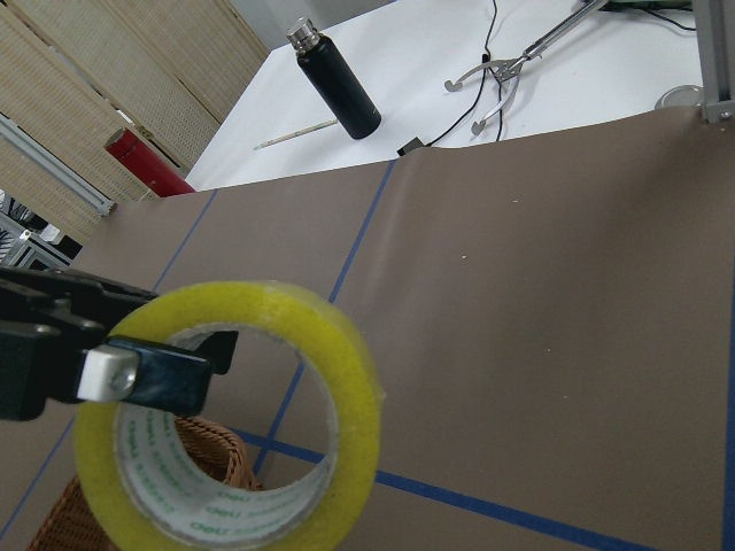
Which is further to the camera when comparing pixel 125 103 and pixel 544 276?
pixel 125 103

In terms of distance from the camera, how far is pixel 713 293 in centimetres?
39.6

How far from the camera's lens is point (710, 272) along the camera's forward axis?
406 mm

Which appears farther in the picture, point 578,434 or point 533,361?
point 533,361

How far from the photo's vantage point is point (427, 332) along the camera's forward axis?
0.51m

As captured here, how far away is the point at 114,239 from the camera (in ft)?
3.38

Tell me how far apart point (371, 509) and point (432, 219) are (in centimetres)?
31.0

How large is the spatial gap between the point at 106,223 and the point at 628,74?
39.07 inches

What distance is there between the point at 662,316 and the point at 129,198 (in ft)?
3.85

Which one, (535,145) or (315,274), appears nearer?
(535,145)

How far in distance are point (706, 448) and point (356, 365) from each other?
0.27m

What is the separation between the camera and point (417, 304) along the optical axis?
21.23 inches

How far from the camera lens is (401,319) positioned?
53.8 cm

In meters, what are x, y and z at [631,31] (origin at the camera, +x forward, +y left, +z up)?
(0.744, -0.371, 0.341)

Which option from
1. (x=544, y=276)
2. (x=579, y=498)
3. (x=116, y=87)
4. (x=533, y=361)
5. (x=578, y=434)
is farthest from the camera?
(x=116, y=87)

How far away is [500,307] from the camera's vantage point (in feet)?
1.60

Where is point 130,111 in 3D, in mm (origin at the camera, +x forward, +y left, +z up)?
(1272, 571, 389)

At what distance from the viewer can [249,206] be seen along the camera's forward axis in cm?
83.5

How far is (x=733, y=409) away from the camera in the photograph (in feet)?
1.14

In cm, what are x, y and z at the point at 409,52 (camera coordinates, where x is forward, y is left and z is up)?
(104.5, -8.2, 43.7)

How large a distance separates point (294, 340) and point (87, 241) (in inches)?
42.28

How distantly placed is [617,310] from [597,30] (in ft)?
1.77

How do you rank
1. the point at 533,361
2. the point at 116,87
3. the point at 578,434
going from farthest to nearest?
the point at 116,87 → the point at 533,361 → the point at 578,434
